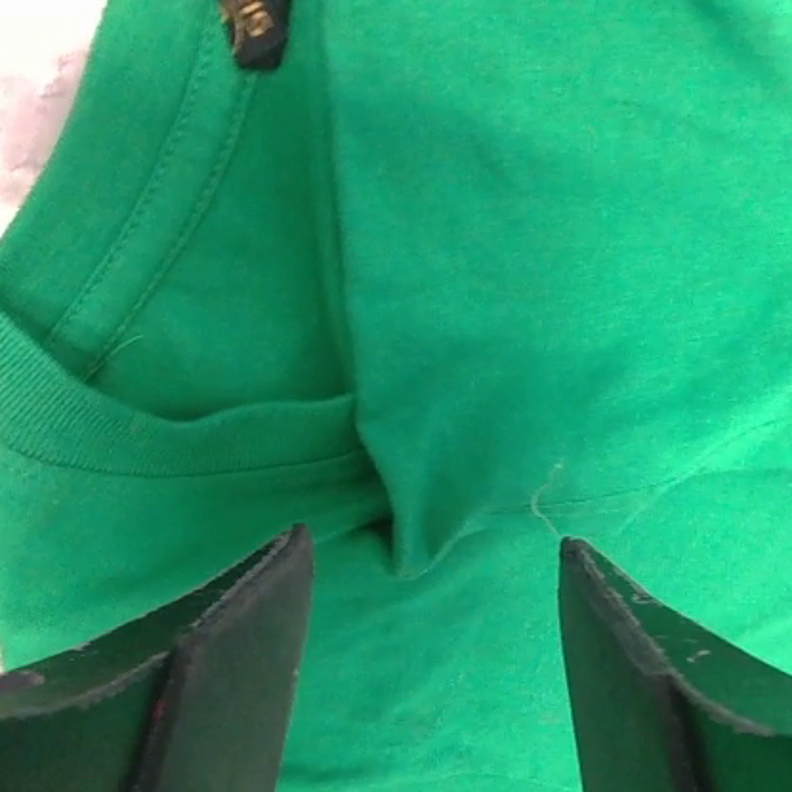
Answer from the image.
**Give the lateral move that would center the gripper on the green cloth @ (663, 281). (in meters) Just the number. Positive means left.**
-0.053

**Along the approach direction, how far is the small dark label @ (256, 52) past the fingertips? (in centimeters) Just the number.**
5.3

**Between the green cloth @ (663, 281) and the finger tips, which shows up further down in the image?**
the finger tips

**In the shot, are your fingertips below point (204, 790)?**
no

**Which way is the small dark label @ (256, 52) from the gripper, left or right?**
left

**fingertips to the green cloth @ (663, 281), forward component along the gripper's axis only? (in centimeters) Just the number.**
6.8

